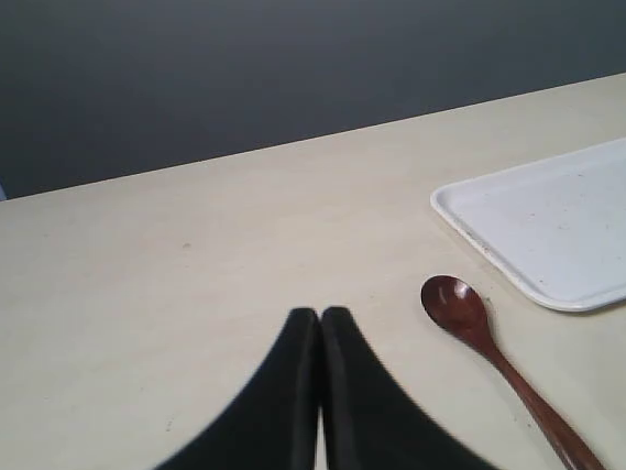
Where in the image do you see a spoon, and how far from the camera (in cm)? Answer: (x=500, y=359), 35.2 cm
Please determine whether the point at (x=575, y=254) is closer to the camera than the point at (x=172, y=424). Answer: No.
